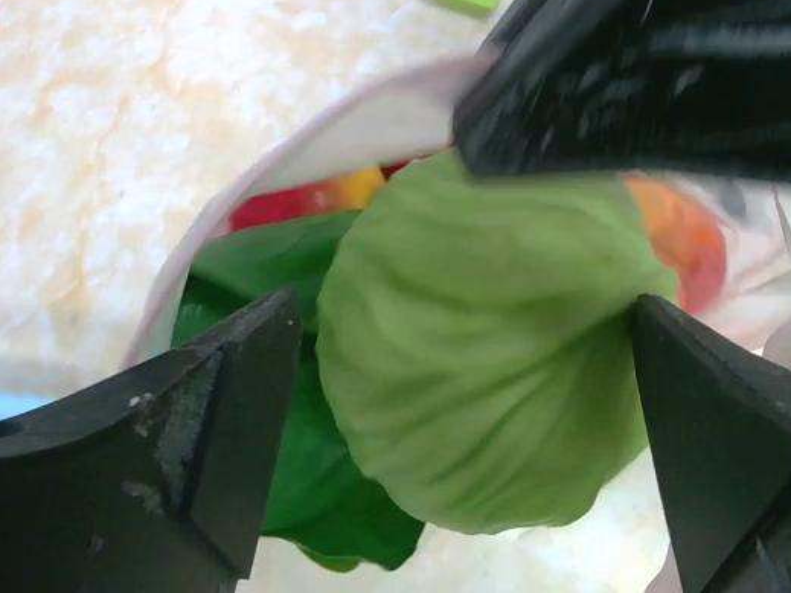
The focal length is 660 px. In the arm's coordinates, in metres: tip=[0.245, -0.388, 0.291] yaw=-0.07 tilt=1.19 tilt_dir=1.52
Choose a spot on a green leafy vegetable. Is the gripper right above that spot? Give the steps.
Green leafy vegetable: at (488, 279)
Where the gripper would land: (460, 312)
Gap right in the picture ≈ 0.007 m
Gap up in the picture ≈ 0.004 m
Picture right, in the arm's axes = (cos(yaw), sin(yaw)) = (cos(-0.07), sin(-0.07)) = (0.998, -0.070)
Picture up, in the arm's axes = (-sin(yaw), cos(yaw)) = (0.070, 0.998)
Move = gap right * picture right + gap up * picture up = 0.007 * (0.998, -0.070) + 0.004 * (0.070, 0.998) = (0.007, 0.004) m
Goal = tip + move = (0.245, -0.388) + (0.007, 0.004) = (0.252, -0.384) m
Distance to move = sqrt(0.007^2 + 0.004^2) = 0.008 m
Lined up (within 0.02 m)? 0.008 < 0.02, so yes
